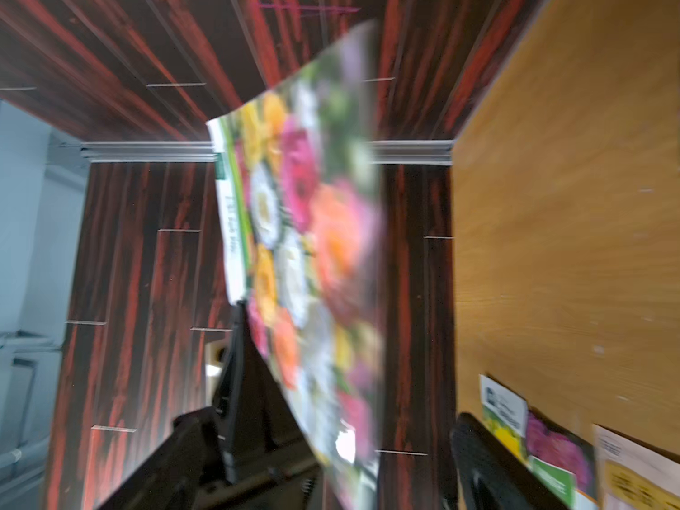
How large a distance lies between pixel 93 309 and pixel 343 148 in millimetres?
932

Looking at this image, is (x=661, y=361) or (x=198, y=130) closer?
(x=661, y=361)

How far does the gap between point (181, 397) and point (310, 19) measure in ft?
2.50

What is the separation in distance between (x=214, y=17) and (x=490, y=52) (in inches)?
15.91

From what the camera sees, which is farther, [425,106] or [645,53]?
[425,106]

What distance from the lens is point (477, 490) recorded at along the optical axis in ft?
0.23

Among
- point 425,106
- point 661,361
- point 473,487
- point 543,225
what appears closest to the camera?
point 473,487

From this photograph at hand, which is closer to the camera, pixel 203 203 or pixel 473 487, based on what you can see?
pixel 473 487

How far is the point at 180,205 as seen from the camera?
766 mm

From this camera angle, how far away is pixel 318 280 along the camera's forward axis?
3.41 inches

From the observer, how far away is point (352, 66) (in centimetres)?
6.2

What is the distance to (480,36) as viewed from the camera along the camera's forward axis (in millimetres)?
453

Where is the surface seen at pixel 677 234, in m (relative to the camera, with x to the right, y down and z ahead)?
(0.222, -0.012, 0.216)

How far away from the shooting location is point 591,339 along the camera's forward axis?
0.29 metres

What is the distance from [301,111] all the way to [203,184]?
0.78m

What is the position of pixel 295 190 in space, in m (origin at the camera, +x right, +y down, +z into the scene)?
(-0.014, -0.019, 0.093)

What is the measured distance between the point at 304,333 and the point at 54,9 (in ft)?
1.89

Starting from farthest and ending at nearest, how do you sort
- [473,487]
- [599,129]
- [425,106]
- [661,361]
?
[425,106], [599,129], [661,361], [473,487]

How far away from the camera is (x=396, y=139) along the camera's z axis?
73.5cm

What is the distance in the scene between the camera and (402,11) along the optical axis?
40.7 cm

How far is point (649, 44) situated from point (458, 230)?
0.40m

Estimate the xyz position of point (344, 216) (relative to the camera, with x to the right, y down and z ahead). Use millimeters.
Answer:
(1, -8, 70)

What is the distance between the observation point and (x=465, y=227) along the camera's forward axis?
1.941ft
